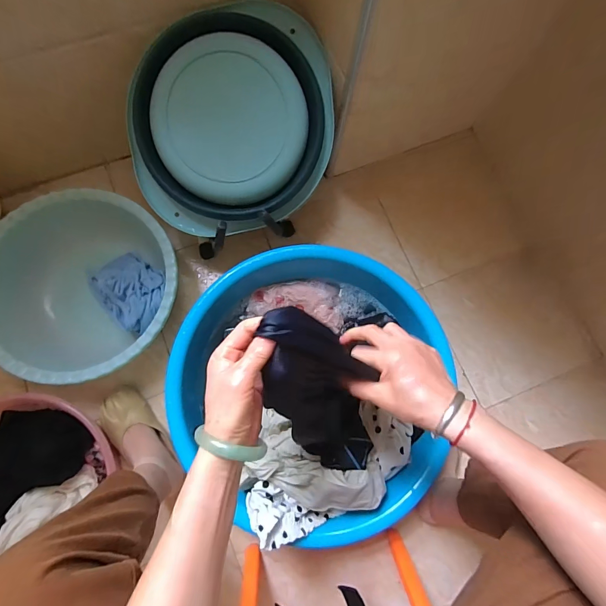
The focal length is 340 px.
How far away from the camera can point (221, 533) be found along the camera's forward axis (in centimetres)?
28.9

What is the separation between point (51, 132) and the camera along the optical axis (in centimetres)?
72.0

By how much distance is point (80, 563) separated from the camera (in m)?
0.30

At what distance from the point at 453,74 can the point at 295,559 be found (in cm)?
103.6

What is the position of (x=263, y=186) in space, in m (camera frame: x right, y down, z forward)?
(-0.075, -0.217, 0.631)

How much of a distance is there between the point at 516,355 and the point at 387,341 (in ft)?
1.95

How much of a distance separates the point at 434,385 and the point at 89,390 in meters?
0.72

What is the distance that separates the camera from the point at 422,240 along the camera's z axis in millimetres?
854

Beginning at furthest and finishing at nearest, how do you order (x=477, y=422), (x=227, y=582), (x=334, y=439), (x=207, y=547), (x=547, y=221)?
(x=547, y=221), (x=227, y=582), (x=334, y=439), (x=477, y=422), (x=207, y=547)

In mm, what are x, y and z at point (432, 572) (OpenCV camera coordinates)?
(257, 538, 693)

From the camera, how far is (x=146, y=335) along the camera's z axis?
2.083 ft

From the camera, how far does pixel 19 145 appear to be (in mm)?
724

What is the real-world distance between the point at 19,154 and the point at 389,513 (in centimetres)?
104.5

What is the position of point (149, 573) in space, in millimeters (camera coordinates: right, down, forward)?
(-121, 212, 267)

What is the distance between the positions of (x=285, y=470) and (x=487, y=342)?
53.4 cm

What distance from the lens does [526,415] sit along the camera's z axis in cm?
74.6

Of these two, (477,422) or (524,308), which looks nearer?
(477,422)

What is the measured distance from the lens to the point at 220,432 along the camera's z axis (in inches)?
11.36

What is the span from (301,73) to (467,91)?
37.7 cm

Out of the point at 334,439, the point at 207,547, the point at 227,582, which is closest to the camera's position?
the point at 207,547

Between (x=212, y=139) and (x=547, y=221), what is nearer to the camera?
(x=212, y=139)

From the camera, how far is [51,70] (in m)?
0.62
